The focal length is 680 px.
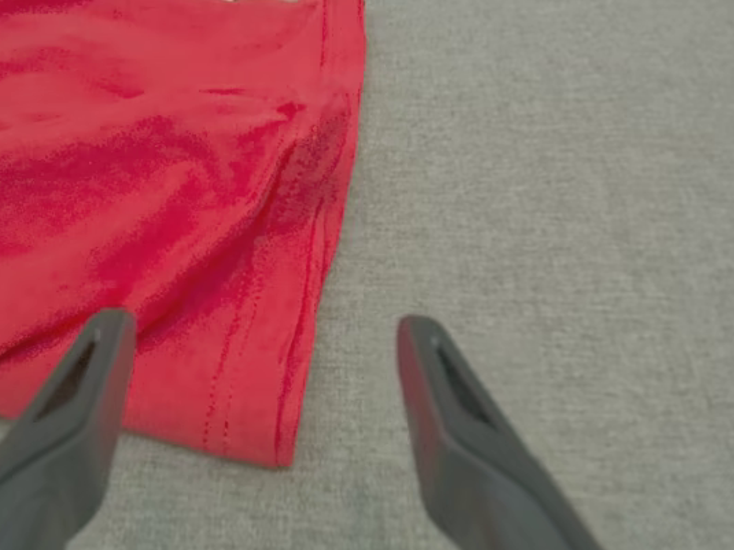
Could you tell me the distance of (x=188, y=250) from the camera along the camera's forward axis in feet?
0.580

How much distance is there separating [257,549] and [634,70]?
8.66 inches

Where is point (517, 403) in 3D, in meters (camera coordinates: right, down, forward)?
(0.037, 0.032, 0.174)

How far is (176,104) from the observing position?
19.5 cm

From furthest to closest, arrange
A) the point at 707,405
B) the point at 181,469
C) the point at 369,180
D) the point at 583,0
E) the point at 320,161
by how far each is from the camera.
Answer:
the point at 583,0 > the point at 369,180 > the point at 320,161 > the point at 707,405 > the point at 181,469

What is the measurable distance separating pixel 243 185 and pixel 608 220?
4.36 inches

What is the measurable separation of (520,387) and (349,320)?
0.048 m

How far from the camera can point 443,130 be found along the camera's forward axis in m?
0.238

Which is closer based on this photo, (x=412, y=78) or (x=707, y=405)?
(x=707, y=405)

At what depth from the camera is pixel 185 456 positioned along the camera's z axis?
0.160 metres

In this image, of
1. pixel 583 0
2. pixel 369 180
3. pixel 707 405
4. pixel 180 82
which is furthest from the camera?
pixel 583 0

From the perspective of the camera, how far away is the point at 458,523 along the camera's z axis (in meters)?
0.084

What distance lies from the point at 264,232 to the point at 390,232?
4.1 centimetres

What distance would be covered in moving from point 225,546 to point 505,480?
93mm

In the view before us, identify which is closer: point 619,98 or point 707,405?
point 707,405

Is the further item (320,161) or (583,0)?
(583,0)

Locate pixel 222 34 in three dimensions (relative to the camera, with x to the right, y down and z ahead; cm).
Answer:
(-5.9, -9.8, 27.0)

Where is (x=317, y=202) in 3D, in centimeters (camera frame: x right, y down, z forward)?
(-1.5, -2.1, 19.5)

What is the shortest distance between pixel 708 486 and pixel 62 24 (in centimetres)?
27.4

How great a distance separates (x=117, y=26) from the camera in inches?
10.59

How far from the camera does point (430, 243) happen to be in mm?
205

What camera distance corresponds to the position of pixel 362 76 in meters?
0.240

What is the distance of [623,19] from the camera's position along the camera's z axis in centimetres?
29.4
